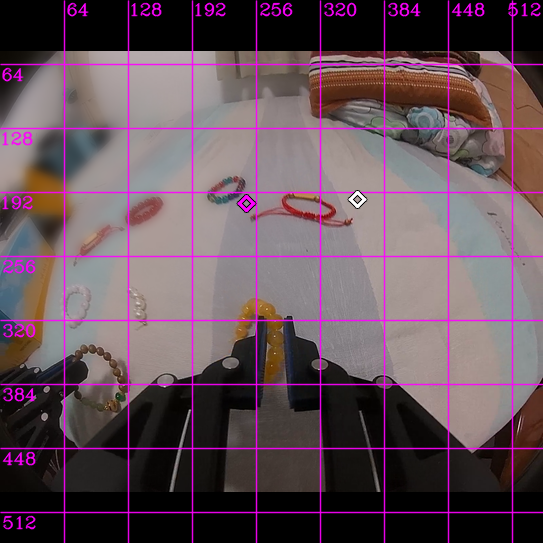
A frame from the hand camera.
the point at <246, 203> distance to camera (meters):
0.272
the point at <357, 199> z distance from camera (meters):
0.270
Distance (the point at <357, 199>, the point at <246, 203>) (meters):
0.157
